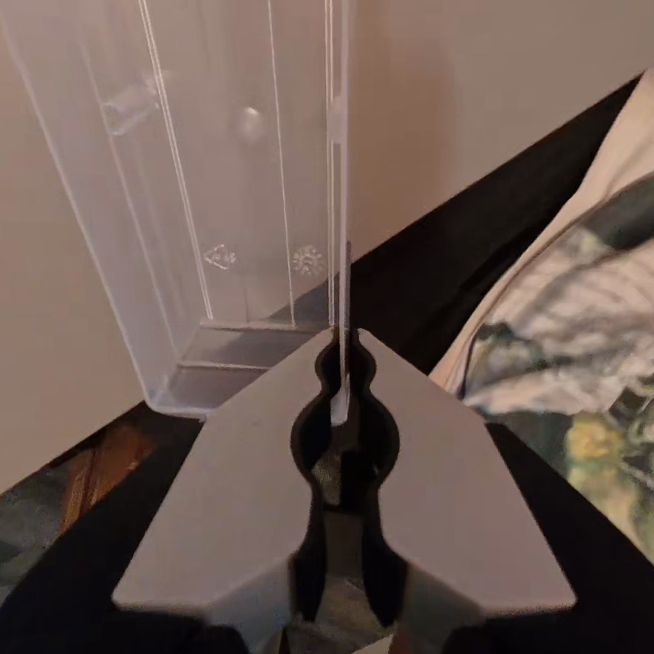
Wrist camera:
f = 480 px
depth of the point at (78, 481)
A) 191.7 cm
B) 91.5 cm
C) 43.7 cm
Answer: B)
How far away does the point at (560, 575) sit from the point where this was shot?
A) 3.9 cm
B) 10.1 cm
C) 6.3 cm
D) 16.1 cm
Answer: C)
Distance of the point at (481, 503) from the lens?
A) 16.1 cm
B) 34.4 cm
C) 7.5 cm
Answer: C)
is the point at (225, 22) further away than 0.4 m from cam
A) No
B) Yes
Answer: A)
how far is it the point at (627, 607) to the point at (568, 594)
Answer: 0.7 cm
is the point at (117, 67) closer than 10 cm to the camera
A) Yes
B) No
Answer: B)
